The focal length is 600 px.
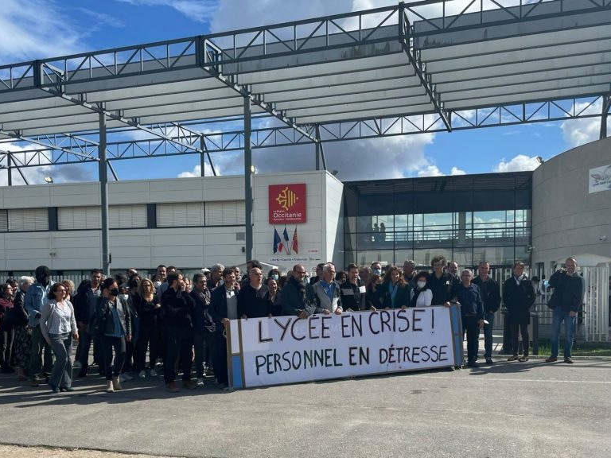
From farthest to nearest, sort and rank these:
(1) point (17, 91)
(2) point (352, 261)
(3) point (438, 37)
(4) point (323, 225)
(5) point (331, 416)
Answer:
(2) point (352, 261), (4) point (323, 225), (1) point (17, 91), (3) point (438, 37), (5) point (331, 416)

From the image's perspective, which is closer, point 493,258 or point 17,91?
point 17,91

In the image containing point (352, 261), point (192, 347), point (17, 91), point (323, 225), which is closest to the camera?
point (192, 347)

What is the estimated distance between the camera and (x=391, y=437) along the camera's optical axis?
20.0 feet

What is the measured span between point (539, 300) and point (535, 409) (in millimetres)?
9861

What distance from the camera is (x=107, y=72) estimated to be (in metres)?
19.4

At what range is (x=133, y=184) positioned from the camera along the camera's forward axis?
30933mm

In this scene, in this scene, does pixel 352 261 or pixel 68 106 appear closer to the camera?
pixel 68 106

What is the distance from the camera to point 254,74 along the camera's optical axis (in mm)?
19197

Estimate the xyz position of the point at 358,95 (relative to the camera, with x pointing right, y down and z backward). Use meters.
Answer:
(1.91, -4.80, -21.60)

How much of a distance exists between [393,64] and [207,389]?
12.6 metres

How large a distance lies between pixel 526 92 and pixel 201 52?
11463mm

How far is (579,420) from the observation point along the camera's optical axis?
6.74 m

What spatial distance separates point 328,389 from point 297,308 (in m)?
1.33

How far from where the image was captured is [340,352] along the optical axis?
9393 mm

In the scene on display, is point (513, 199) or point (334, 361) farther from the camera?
point (513, 199)

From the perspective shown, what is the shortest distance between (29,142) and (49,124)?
179 inches

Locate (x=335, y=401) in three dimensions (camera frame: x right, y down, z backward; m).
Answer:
(0.39, 2.25, -7.77)

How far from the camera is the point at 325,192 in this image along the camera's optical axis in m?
27.8

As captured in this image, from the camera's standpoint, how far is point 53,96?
2104 centimetres

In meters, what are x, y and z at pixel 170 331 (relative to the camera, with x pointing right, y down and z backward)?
(-1.95, 1.49, -8.63)

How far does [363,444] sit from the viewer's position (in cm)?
590

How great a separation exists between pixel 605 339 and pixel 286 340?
27.9 ft
